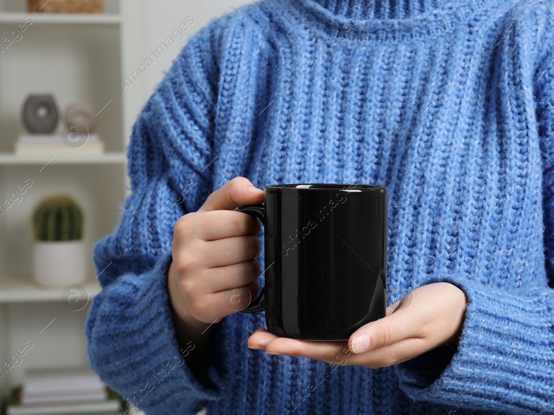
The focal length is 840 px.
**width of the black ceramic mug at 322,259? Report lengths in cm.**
It measures about 7.6 cm.

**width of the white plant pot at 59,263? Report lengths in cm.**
It measures about 9.4 cm.

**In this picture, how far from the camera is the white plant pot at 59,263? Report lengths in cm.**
That's 139.4 cm.

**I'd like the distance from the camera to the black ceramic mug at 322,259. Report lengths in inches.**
That's 20.5 in.

